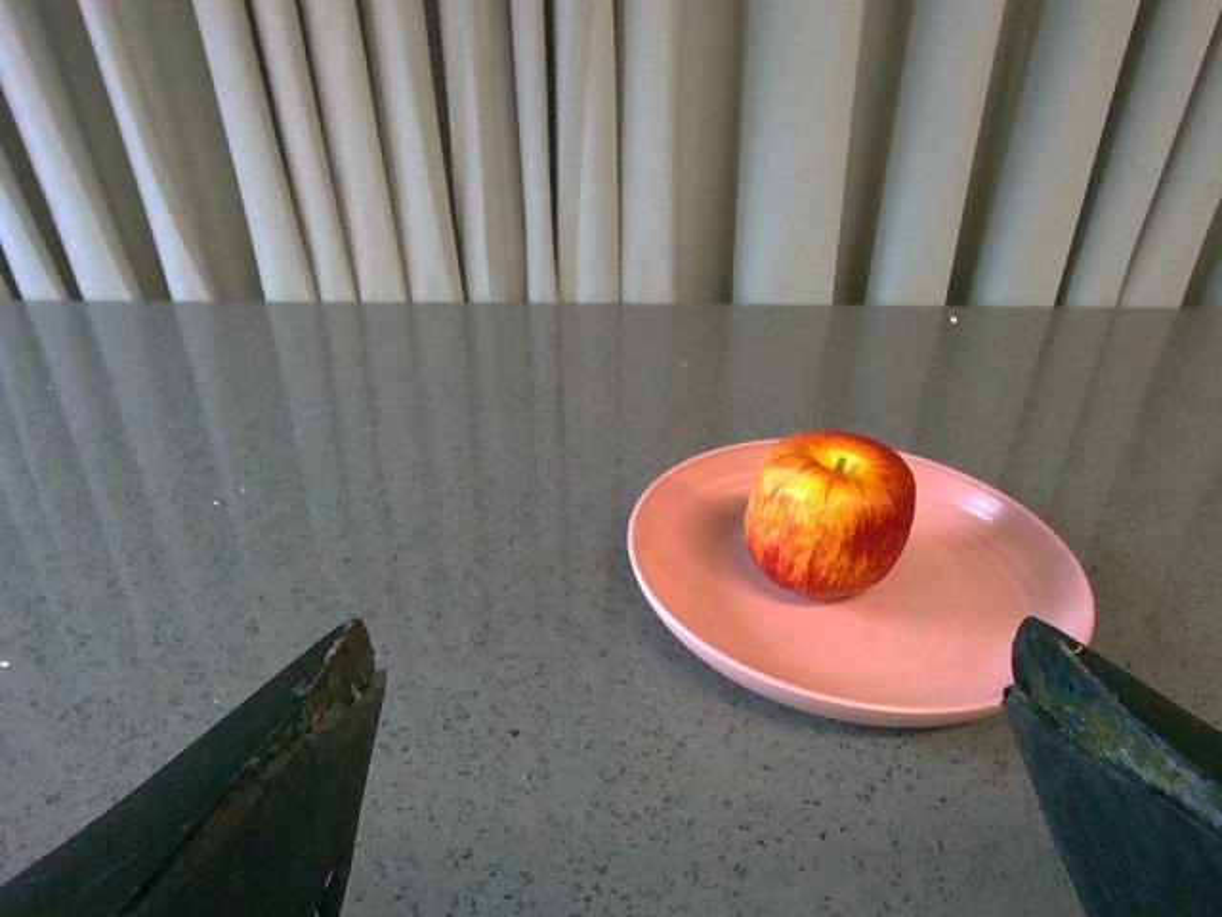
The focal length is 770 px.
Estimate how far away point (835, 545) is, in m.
0.304
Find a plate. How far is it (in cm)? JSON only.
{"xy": [957, 648], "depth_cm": 31.3}
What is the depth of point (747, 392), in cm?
54.7
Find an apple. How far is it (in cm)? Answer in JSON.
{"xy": [829, 514], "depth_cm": 30.2}
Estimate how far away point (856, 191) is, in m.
0.688
